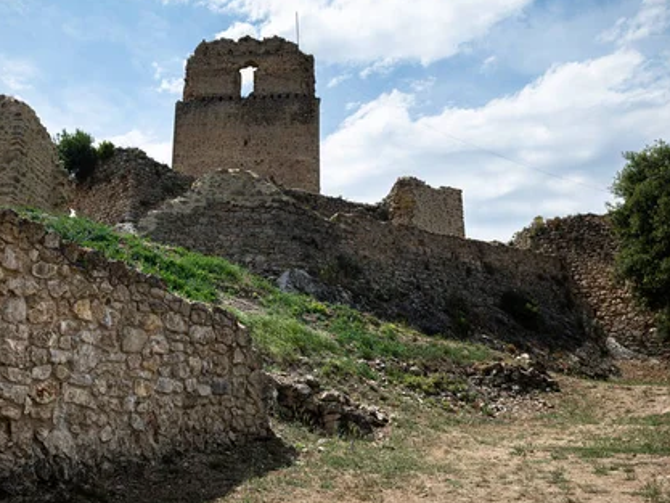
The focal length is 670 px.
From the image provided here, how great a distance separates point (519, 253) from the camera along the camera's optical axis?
23070 millimetres

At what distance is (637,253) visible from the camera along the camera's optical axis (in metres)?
15.2

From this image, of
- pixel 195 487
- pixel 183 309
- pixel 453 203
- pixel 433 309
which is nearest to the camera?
pixel 195 487

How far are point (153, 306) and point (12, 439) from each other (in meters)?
1.94

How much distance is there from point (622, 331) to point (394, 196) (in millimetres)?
9000

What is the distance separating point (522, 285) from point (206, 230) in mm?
10833

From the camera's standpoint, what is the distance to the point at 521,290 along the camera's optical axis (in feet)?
72.3

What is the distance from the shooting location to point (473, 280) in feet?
68.4

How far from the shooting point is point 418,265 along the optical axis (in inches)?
773

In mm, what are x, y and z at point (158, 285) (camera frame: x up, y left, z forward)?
(-322, 1687, 6317)

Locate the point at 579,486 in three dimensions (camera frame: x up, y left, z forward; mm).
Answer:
(-2272, -2356, 6774)

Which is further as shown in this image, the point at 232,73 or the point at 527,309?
the point at 232,73

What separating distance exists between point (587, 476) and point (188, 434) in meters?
4.15

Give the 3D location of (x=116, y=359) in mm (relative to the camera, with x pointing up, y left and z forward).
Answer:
(-919, 1866, 5645)

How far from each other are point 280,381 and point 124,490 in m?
3.73

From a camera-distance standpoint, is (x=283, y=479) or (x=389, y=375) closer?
(x=283, y=479)

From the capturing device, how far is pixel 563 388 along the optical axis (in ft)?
45.8

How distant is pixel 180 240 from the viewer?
54.8 ft

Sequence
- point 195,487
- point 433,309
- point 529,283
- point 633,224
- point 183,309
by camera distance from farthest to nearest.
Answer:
point 529,283, point 433,309, point 633,224, point 183,309, point 195,487

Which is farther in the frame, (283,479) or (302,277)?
(302,277)

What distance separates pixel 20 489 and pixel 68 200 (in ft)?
33.8

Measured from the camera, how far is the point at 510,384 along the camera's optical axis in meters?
13.0

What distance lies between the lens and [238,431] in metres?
7.08
